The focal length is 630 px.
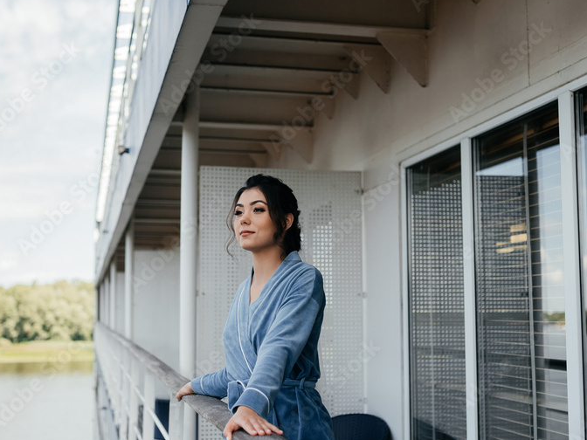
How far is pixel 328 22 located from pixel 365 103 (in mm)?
1135

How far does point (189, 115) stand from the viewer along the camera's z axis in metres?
3.84

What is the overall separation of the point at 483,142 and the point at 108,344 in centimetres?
649

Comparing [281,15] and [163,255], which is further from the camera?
[163,255]

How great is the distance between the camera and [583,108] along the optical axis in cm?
243

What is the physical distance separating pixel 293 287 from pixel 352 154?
320cm

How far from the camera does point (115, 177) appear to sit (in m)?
7.00

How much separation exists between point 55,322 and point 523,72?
27.4m

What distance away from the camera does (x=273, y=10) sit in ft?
11.0

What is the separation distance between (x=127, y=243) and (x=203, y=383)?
6.75 metres

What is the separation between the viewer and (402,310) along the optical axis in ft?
12.5

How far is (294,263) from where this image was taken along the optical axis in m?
1.67

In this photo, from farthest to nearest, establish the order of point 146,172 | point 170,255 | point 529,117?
point 170,255 → point 146,172 → point 529,117

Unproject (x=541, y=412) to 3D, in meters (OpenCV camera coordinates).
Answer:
(1.01, 0.79, 2.59)

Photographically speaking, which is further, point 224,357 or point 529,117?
point 224,357

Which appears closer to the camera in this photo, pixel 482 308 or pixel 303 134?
pixel 482 308

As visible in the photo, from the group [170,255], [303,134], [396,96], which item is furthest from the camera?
[170,255]

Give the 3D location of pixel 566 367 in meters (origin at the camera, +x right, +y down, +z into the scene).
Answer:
(1.05, 0.57, 2.46)

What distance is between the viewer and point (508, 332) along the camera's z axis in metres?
2.86

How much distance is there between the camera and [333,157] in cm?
511

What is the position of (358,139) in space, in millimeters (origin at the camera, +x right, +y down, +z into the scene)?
(468, -583, 4583)

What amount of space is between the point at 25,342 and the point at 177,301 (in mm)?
19436

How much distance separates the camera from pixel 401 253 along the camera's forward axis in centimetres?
382
